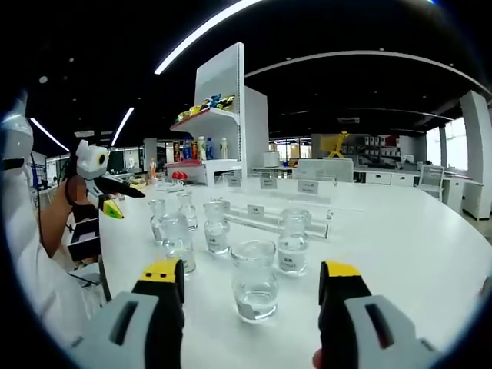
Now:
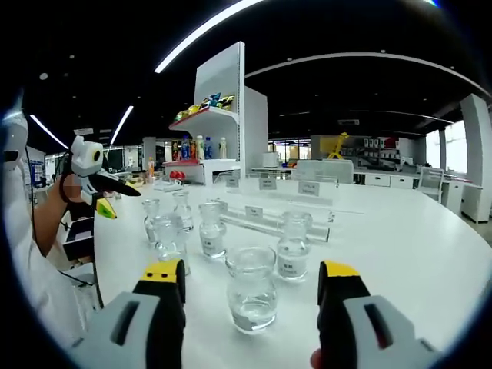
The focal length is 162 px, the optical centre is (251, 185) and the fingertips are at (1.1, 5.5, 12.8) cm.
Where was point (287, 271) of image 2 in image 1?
[287, 265]
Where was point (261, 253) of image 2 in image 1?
[263, 246]
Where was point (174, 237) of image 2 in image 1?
[181, 235]
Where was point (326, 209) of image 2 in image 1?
[325, 207]
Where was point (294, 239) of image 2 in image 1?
[294, 234]
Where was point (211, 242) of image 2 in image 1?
[215, 239]
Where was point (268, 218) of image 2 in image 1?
[269, 216]
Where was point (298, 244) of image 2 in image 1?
[297, 239]
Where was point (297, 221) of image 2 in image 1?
[295, 217]
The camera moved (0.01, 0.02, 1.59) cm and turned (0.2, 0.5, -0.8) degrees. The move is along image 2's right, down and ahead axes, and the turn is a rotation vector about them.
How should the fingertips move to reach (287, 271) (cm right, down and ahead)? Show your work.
Match in image 1: (287, 265)
Lens distortion: too large to triangulate
Depth by eye ≈ 18.9 cm
Right of the camera ≈ 4.6 cm
Down from the camera ≈ 11.4 cm
Offset = (right, down, depth) − fingertips = (4.6, 11.4, 18.9) − (1.1, 5.5, 12.8) = (3.5, 5.9, 6.1) cm
Is that point where the fingertips would close? no
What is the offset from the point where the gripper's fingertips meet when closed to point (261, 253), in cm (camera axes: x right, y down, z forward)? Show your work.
Match in image 1: (263, 246)
Lens distortion: small
Corrected for the turn = (263, 246) rotated by (-0.2, -0.5, 0.8) degrees = (261, 247)
Shift in y = 247 − 253 = -6 px, too small to triangulate
Depth by eye ≈ 11.6 cm
Right of the camera ≈ 0.8 cm
Down from the camera ≈ 5.2 cm
Offset = (right, down, depth) − fingertips = (0.8, 5.2, 11.6) − (1.1, 5.5, 12.8) = (-0.3, -0.3, -1.2) cm
Is that point where the fingertips would close? yes
